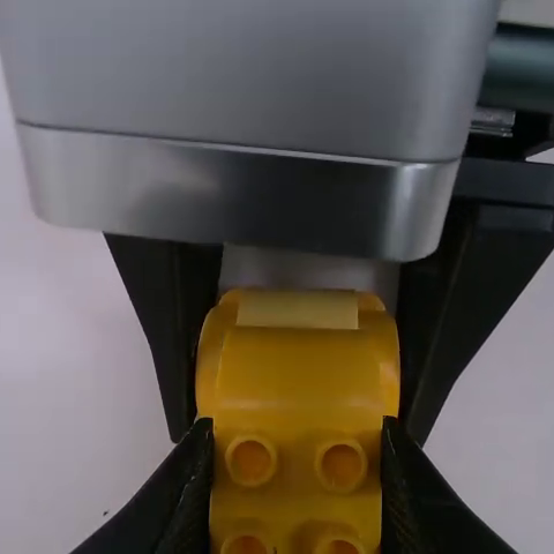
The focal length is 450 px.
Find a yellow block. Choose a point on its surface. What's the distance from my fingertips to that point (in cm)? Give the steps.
Where the fingertips would meet: pixel (289, 445), depth ≈ 9.5 cm
Yellow block: pixel (298, 386), depth ≈ 8.6 cm
Forward = object depth − fingertip depth = 8.6 − 9.5 = -0.9 cm
Right of the fingertips ≈ 0.2 cm
Down from the fingertips ≈ -1.4 cm
Total distance = √(forward² + right² + down²) = √((-0.9)² + 0.2² + (-1.4)²) = 1.7 cm
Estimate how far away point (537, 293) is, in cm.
15.5
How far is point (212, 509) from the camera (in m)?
0.08
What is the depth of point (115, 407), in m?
0.15
